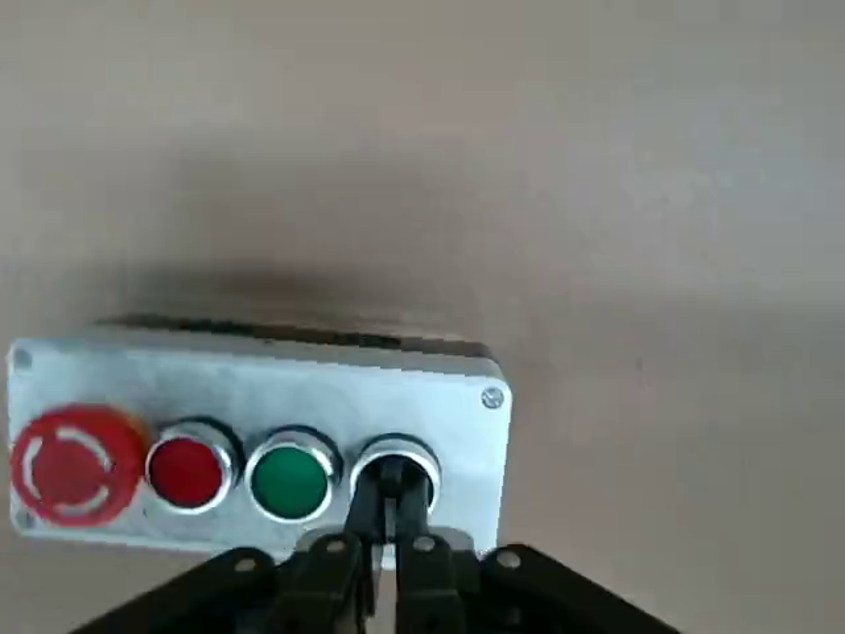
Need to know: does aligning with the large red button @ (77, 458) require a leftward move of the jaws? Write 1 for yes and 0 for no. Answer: 1
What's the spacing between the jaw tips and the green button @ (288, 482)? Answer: 3.4 cm.
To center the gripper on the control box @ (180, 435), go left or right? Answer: Left.
